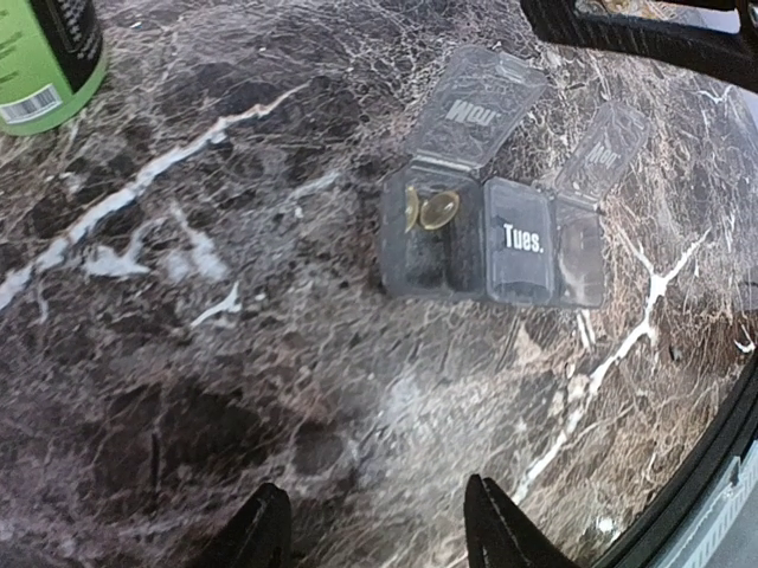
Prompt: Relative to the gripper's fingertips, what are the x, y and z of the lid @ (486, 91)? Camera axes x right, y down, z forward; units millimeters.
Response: (27, -104, 0)

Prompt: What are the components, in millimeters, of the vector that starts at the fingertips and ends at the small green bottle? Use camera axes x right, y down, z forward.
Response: (-88, -114, -17)

